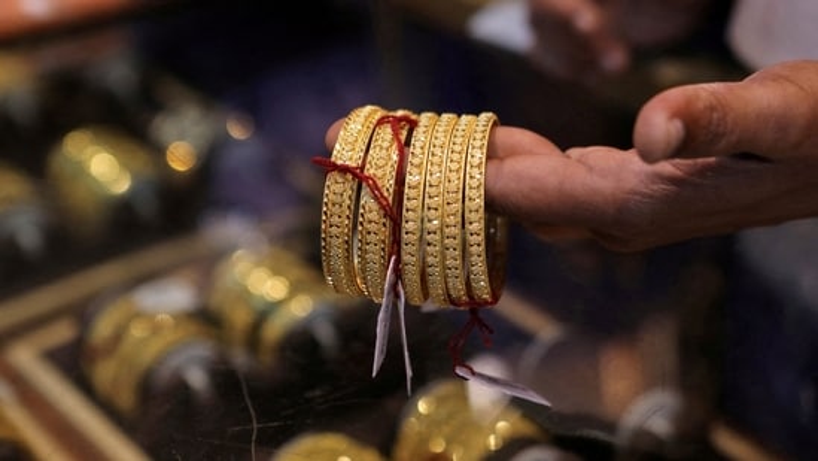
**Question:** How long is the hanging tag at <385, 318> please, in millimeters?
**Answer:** End to end, the hanging tag at <385, 318> spans about 42 mm.

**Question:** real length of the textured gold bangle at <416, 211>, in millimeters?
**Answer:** Tip to tip, the textured gold bangle at <416, 211> measures about 62 mm.

